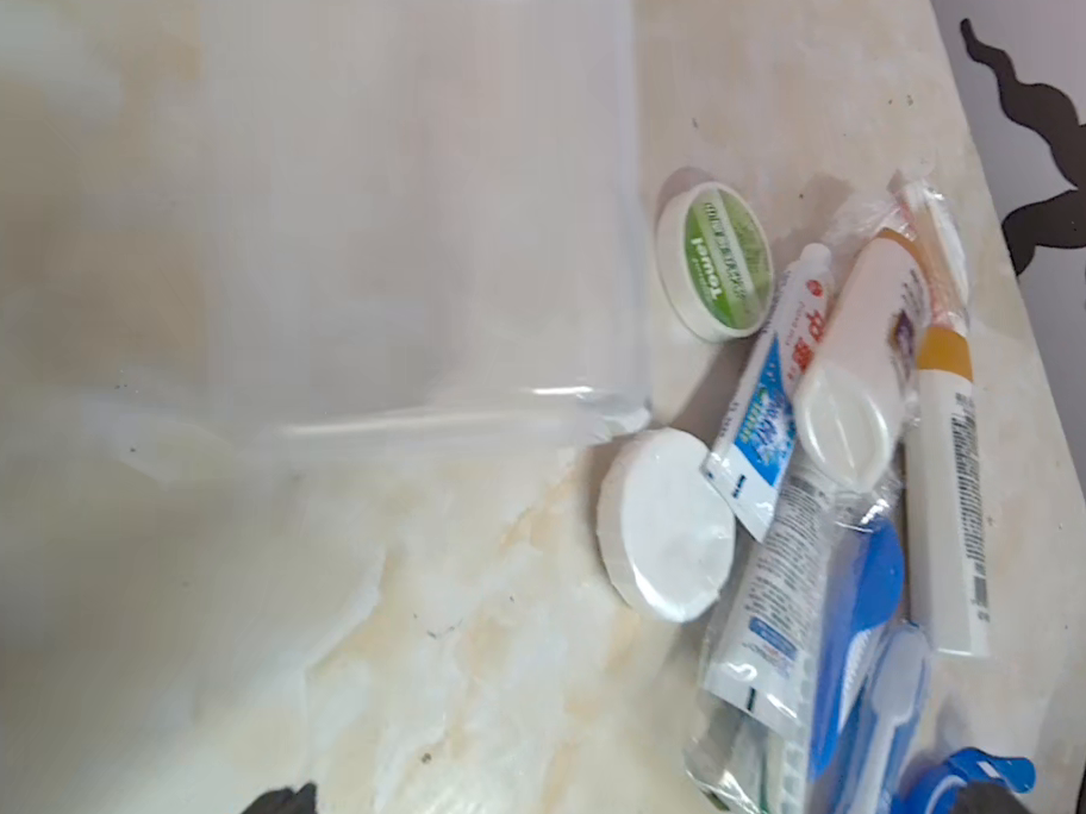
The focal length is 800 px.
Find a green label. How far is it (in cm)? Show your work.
Position in the image: (713, 262)
Edges: (710, 193), (746, 327)
Span in pixels = sqrt((746 - 710)**2 + (327 - 193)**2) = 139 px
Real span ~ 4.2 cm
Depth = focal length * real span / span in pixels = 800 * 4.2 / 139 = 24.2 cm
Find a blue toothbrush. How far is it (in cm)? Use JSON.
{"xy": [862, 786], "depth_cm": 25.0}
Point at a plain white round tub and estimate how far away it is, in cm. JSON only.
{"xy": [666, 524], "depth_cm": 20.6}
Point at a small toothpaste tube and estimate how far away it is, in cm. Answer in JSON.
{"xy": [765, 417], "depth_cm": 23.6}
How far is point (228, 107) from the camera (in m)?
0.149
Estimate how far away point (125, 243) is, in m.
0.133
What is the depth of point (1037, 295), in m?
0.556
